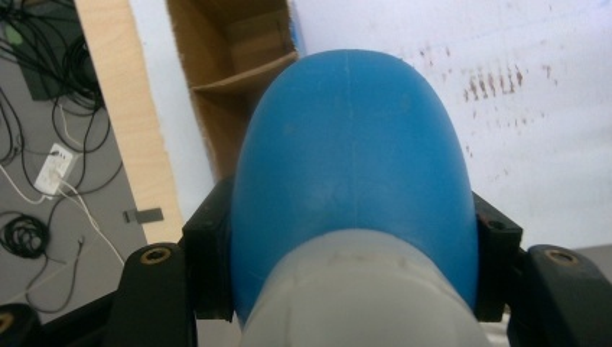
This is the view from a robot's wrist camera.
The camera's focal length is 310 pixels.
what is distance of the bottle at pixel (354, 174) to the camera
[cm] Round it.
Approximately 7cm.
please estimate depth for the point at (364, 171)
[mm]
Approximately 70mm.
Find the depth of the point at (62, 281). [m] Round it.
Approximately 1.35m.
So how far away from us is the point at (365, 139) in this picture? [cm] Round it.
Approximately 7cm.
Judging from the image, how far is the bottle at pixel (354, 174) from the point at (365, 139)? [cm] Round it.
Approximately 1cm.
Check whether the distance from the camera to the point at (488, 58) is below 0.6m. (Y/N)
Y.
